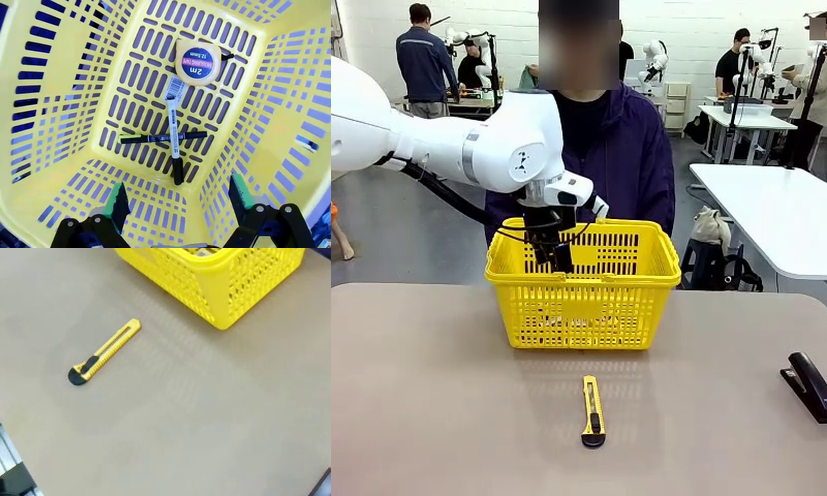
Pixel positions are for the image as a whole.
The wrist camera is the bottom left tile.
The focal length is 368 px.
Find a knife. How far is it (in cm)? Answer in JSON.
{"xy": [104, 351], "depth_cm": 56.9}
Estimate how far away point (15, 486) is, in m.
0.66
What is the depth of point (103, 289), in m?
0.64
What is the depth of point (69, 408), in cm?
55.0
